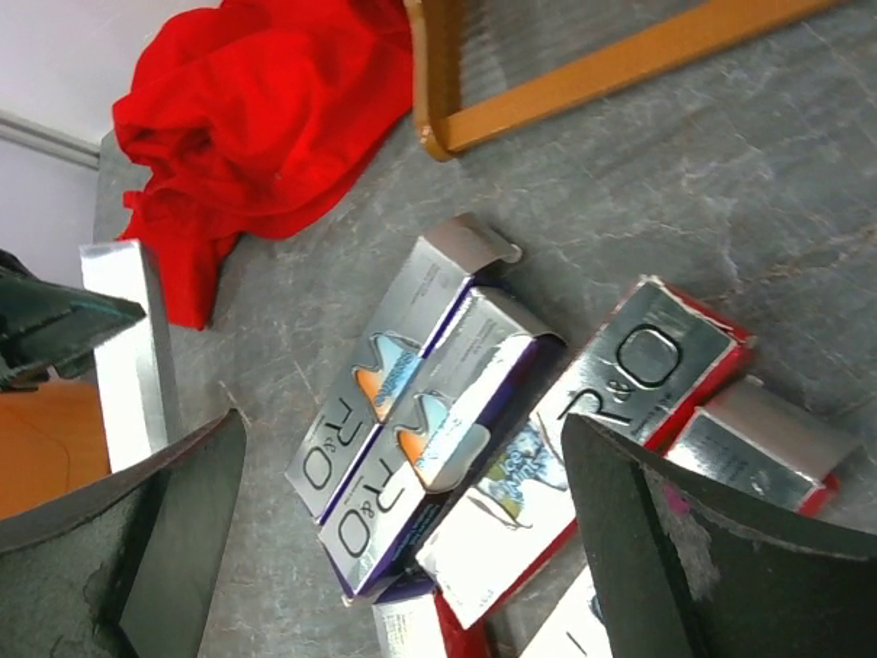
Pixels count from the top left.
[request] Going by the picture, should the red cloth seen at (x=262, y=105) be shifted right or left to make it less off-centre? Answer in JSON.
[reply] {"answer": "right"}
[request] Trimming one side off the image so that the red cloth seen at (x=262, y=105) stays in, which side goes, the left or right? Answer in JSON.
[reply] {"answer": "right"}
